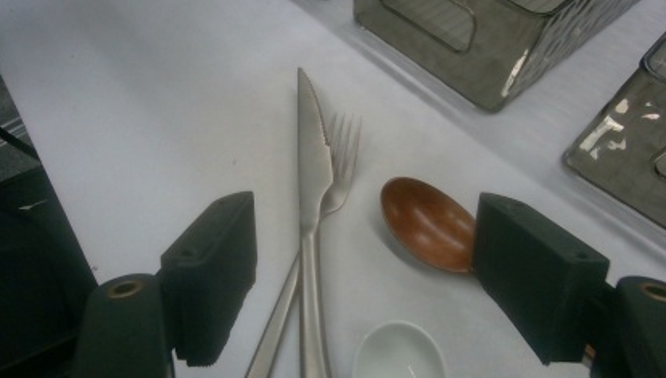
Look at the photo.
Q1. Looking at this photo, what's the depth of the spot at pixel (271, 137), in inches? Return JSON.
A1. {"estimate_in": 9.6}

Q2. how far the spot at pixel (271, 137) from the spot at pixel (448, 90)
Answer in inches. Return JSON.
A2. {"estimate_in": 5.3}

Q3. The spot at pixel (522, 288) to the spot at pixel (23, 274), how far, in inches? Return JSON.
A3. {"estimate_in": 11.0}

